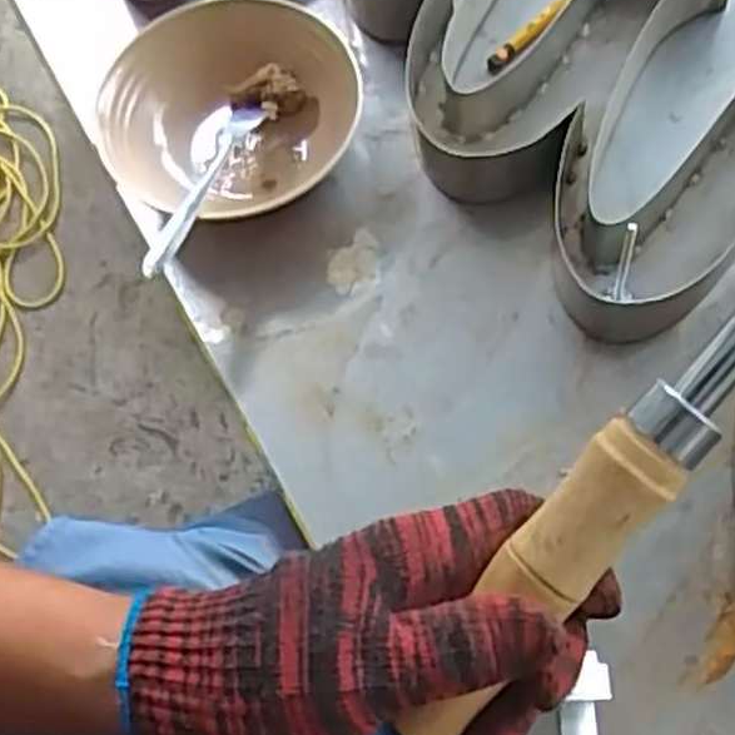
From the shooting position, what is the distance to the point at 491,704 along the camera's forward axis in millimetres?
299

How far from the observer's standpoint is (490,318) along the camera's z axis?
23.64 inches

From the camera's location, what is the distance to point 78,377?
1490mm

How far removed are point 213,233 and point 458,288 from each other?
6.90 inches

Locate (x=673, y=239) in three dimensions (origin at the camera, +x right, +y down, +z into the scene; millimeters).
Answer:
(200, -82, 616)

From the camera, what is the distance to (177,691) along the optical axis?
287 mm

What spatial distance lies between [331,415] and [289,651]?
0.320 meters

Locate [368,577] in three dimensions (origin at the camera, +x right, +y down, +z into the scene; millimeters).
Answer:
(1, 64, 291)

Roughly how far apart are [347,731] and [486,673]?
0.143 ft

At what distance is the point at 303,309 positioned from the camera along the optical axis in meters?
0.629

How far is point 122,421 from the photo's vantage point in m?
1.465

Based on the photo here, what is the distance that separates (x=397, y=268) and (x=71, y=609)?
1.170 ft

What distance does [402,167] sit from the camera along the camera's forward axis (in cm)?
66.1

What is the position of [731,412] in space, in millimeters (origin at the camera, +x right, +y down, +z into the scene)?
(216, 28, 552)

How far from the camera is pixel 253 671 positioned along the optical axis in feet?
0.920

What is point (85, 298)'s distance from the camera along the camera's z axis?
155.4 cm
